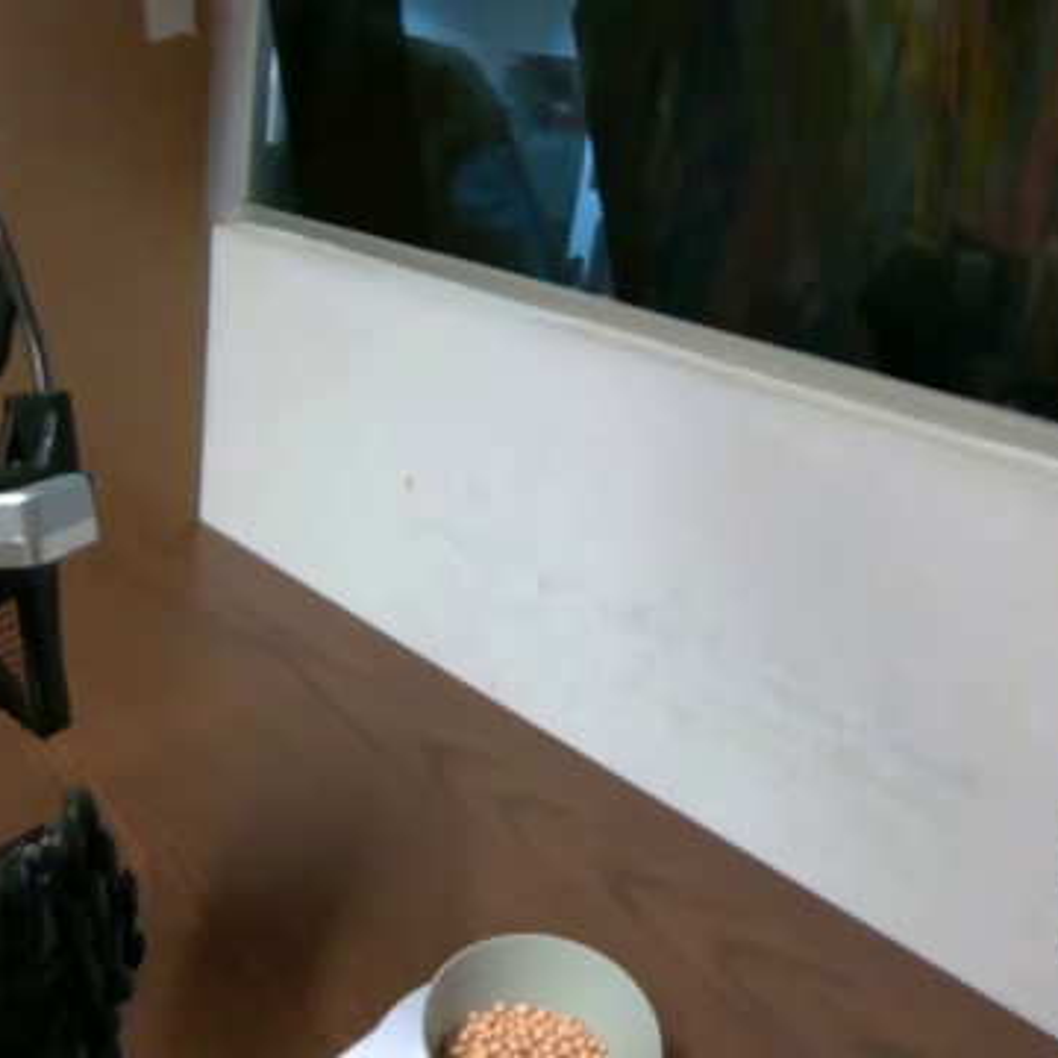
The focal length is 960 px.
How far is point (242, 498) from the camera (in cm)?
113.0
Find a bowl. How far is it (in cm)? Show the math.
Position in the image: (521, 968)
Endpoints: (430, 993), (645, 997)
Size in the image = √((645 − 430)² + (997 − 993)²) = 215 px
Physical size ≈ 11.3 cm
Distance = focal length × physical size / size in the image = 960 × 11.3 / 215 = 50.5 cm
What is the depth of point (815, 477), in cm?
66.7
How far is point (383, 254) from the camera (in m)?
0.94
